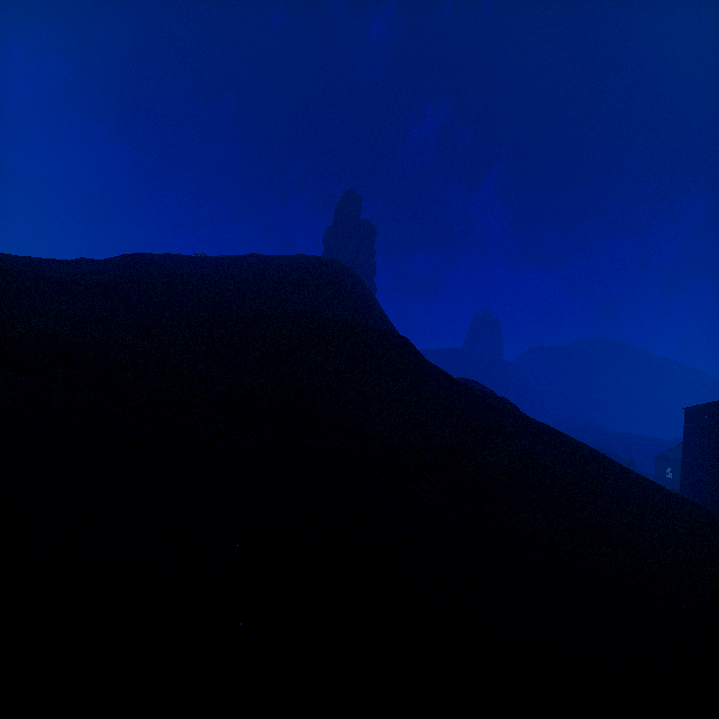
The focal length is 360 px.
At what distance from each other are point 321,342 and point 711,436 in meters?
41.3

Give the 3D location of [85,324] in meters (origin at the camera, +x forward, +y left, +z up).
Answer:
(21.48, 16.35, 2.11)

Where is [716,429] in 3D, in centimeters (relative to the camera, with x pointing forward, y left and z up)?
(3591, -3563, -701)

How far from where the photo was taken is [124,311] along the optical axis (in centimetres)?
2531

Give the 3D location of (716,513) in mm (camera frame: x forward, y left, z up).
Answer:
(21266, -21099, -9138)

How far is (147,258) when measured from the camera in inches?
1471

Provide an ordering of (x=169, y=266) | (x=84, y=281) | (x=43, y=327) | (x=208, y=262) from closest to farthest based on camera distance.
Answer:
(x=43, y=327) < (x=84, y=281) < (x=169, y=266) < (x=208, y=262)

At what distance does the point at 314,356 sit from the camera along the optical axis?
898 inches

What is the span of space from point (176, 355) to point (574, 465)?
25.7 metres

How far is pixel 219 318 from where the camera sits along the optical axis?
85.5 feet

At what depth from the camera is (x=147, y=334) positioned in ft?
71.6

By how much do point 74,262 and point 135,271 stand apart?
234 inches

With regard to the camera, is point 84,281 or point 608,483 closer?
point 608,483

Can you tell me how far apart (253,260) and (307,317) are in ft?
70.5

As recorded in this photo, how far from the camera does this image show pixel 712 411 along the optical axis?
121ft

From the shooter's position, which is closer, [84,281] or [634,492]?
[634,492]

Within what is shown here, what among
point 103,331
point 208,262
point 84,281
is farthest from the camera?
point 208,262

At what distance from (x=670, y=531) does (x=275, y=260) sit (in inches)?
1760

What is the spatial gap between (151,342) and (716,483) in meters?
50.2

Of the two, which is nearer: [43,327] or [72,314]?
[43,327]

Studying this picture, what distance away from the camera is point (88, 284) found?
27297 millimetres

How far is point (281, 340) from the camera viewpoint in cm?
2300

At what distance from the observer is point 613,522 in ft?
58.8
